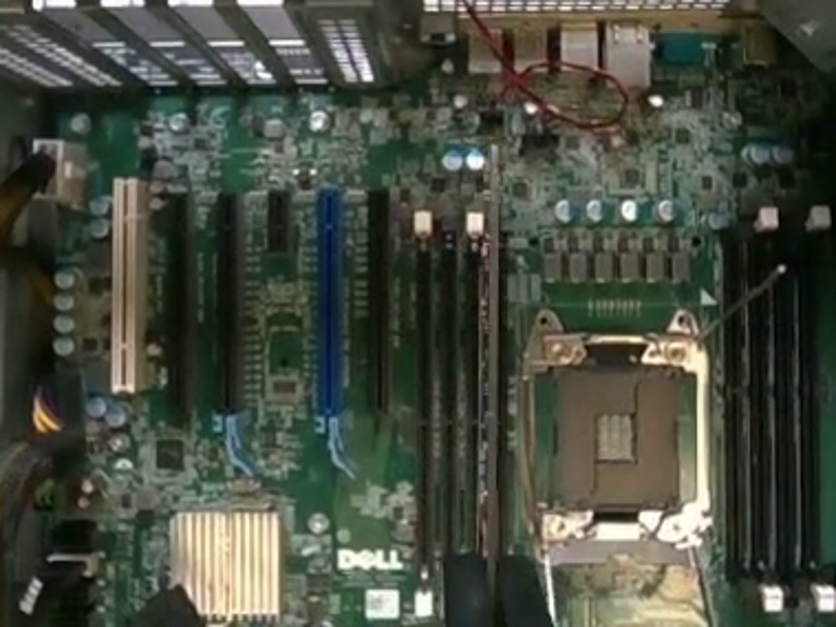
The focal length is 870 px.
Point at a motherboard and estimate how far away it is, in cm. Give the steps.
Pixel: (369, 330)
Edge pixels: (85, 397), (834, 355)
Apparent span = √((834 - 85)² + (397 - 355)²) = 750 px
Actual span ≈ 30.7 cm
Distance = focal length × actual span / apparent span = 870 × 30.7 / 750 = 35.6 cm
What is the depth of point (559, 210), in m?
0.352
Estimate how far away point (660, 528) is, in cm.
35.1
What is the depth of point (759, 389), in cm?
35.3
